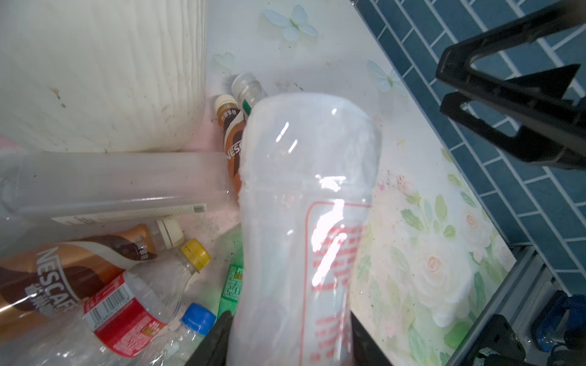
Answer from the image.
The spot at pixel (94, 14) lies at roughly 0.108 m from the camera.
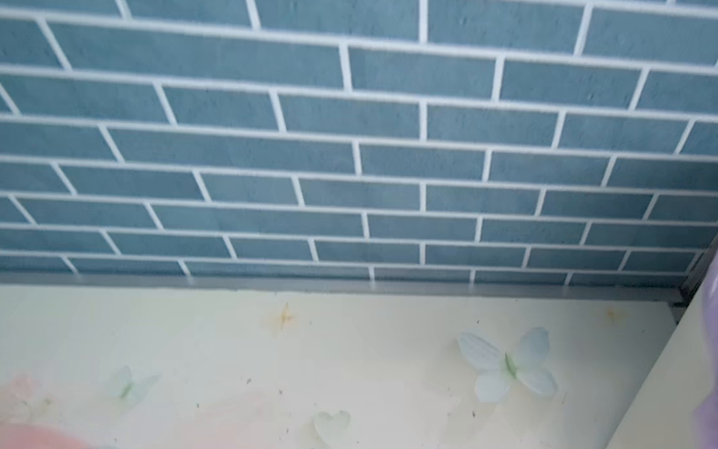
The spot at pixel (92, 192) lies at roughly 0.538 m from the camera.
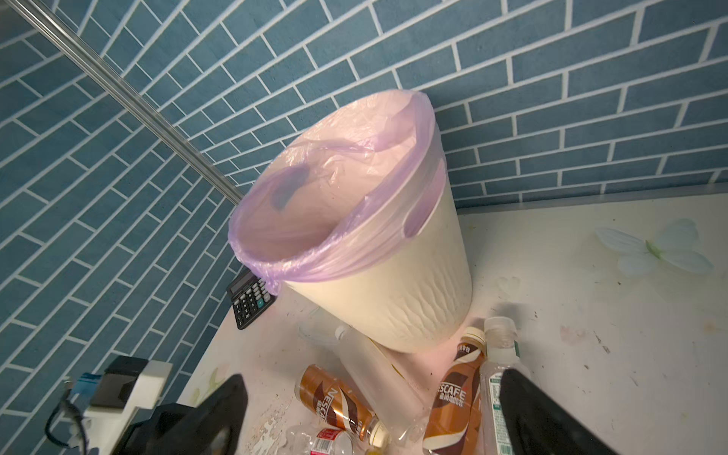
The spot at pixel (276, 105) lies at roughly 0.521 m from the camera.
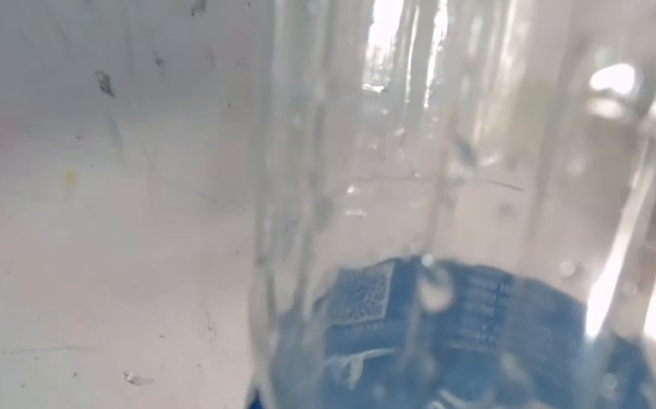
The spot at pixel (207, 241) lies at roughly 0.218 m from the camera.
